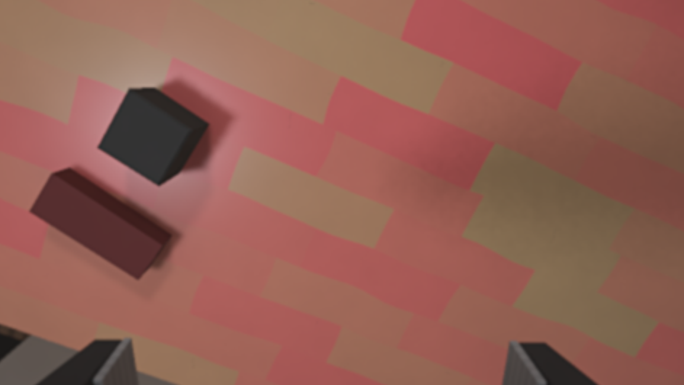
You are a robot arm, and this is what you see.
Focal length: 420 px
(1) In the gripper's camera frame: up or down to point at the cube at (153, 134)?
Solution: Up.
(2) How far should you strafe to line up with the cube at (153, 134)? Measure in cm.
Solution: 9.0 cm to the left.
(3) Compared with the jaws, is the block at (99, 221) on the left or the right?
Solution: Left.
